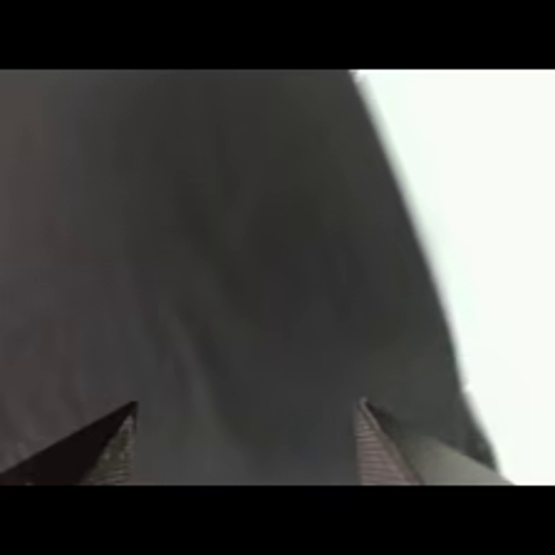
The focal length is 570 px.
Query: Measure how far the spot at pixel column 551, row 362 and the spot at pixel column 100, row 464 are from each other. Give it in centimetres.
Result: Roughly 15.0 centimeters
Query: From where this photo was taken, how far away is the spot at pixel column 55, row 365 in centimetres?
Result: Roughly 35.5 centimeters
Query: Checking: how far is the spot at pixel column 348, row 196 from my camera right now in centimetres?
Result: Roughly 22.1 centimeters
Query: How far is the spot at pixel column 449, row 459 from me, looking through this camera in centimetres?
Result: Roughly 14.5 centimeters
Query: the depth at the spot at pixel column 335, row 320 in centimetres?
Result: Roughly 23.9 centimeters
